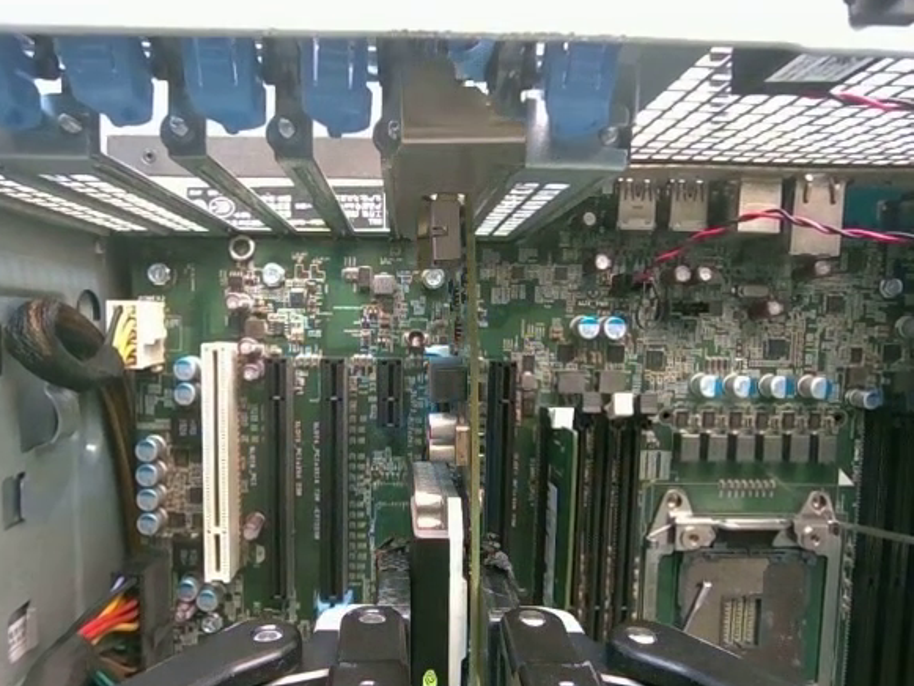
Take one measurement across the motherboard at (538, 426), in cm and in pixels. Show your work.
True span ≈ 27.5 cm
Endpoints: (137, 398), (862, 450)
Span in pixels = √((862 - 137)² + (450 - 398)²) = 727 px
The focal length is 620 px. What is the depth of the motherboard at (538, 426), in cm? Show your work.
Distance = focal length × true span / span in pixels = 620 × 27.5 / 727 = 23.5 cm
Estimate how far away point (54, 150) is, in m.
0.117
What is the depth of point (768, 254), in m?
0.226
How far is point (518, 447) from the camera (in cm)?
23.2
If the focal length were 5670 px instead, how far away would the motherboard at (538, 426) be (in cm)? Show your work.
Distance = focal length × true span / span in pixels = 5670 × 27.5 / 727 = 214.5 cm
